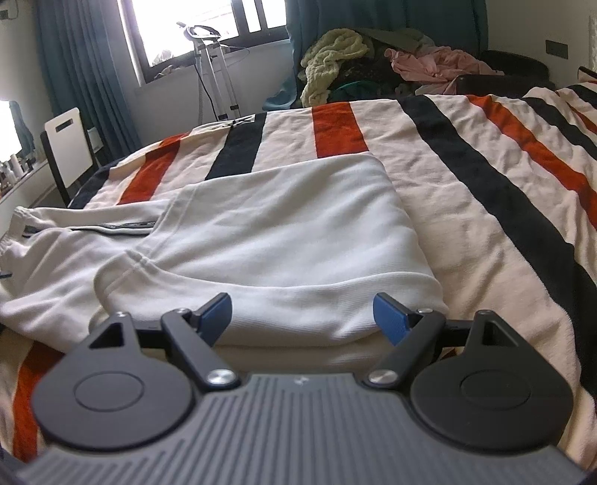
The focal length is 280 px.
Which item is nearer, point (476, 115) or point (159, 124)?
point (476, 115)

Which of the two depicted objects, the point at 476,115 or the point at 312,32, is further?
the point at 312,32

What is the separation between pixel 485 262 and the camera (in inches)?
9.04

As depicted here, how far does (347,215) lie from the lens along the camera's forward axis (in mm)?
258

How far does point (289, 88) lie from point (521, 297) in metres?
1.58

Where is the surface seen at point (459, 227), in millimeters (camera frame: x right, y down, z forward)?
(171, -7, 274)

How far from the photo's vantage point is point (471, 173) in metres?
0.36

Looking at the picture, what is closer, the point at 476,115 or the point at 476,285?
the point at 476,285

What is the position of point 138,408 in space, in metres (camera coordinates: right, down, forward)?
(-0.034, 0.036, 0.041)

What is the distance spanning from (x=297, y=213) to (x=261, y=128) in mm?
434

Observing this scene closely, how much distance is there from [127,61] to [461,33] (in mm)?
2322

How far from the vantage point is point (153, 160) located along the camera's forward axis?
0.60 metres

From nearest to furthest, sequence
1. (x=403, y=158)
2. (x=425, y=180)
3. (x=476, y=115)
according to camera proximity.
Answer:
(x=425, y=180), (x=403, y=158), (x=476, y=115)

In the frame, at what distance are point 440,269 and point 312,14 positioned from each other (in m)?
1.66

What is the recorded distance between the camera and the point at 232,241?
235mm

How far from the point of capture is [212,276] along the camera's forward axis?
0.20m

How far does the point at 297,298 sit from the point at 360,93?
1.23m

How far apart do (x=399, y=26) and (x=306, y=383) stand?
1.93 meters

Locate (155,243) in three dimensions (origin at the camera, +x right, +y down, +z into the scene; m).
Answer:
(-0.137, 0.009, 0.231)

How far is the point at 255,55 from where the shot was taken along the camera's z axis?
1.47 meters

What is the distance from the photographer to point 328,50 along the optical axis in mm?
1226

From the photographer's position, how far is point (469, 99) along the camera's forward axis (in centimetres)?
56.6

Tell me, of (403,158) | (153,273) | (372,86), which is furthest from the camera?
(372,86)
